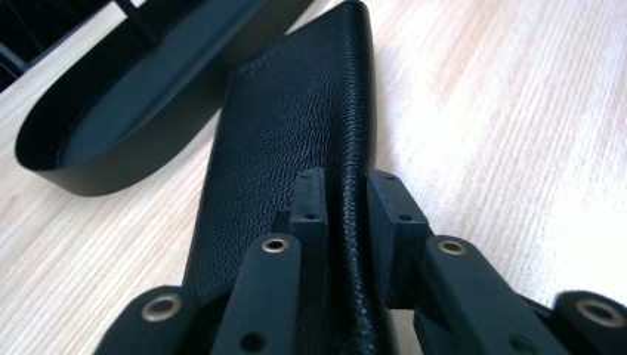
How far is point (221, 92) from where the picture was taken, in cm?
About 21.6 cm

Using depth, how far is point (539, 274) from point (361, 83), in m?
About 0.100 m

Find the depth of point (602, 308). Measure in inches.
About 2.2 in

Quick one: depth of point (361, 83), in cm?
About 14.5 cm

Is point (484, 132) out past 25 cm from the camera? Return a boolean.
False

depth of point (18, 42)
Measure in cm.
About 138.0 cm

